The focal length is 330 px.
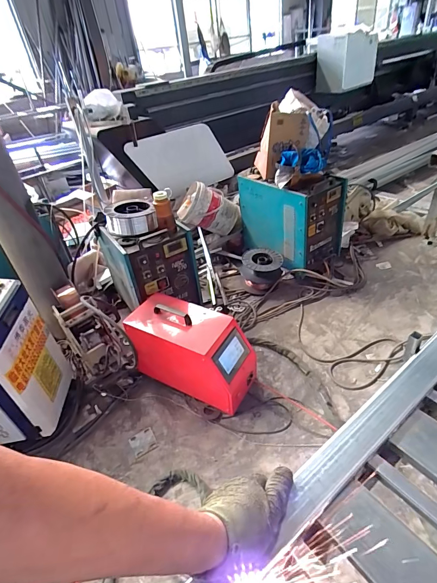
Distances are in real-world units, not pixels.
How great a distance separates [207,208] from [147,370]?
1264mm

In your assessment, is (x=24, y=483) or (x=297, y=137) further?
(x=297, y=137)

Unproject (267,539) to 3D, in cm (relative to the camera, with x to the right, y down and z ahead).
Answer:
(5.6, 28.5, 38.4)

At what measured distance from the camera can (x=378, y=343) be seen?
1766 millimetres

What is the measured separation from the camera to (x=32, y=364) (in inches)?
54.42

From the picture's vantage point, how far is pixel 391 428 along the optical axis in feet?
1.619

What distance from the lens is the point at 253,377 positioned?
161.4cm

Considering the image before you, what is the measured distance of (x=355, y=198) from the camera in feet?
8.393

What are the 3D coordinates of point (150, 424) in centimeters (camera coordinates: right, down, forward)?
(-31.1, 60.6, 152.1)

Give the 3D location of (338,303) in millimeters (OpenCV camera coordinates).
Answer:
(745, 76, 2072)

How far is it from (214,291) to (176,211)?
756 millimetres

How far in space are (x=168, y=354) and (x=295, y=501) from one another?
3.724 feet

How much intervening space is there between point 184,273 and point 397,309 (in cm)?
126.4

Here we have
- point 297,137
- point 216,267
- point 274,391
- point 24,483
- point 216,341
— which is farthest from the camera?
point 216,267

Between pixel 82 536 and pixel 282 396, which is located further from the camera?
pixel 282 396

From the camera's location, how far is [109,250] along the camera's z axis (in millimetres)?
2307

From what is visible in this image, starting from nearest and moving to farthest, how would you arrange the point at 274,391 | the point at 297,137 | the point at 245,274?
the point at 274,391 → the point at 297,137 → the point at 245,274

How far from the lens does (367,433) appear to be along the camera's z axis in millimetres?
493

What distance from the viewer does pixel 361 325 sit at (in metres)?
1.905

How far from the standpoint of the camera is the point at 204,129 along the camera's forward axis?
8.342ft

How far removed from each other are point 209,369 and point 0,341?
2.567 feet

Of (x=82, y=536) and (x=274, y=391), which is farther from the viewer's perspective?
(x=274, y=391)

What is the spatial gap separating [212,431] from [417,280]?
64.97 inches
